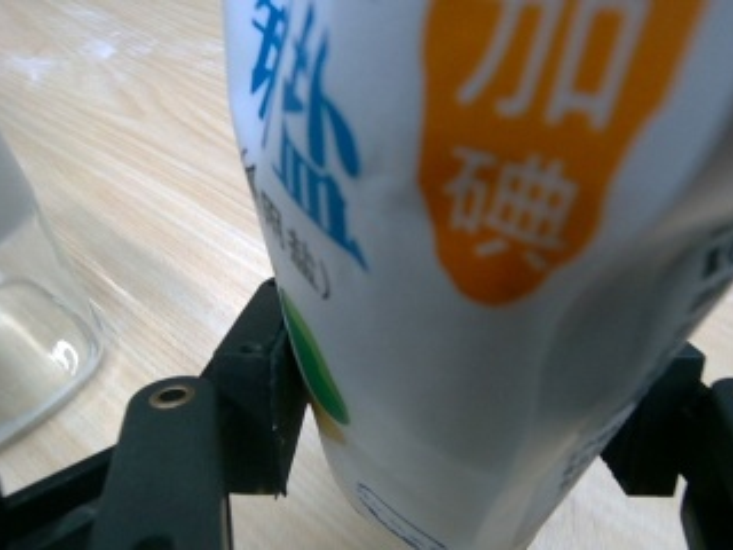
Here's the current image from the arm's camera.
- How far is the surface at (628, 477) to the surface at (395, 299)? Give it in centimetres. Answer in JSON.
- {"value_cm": 5.6}
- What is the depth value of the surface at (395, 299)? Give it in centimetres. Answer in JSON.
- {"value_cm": 5.0}
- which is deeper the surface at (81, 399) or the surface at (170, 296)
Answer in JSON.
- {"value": "surface at (170, 296)"}
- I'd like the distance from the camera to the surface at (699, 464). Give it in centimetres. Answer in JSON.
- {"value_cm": 6.8}
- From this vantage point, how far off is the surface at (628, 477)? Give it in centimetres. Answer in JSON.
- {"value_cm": 7.7}
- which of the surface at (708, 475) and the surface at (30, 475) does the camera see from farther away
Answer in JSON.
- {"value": "surface at (30, 475)"}
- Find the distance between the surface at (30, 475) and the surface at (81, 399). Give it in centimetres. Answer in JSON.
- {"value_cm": 2.6}
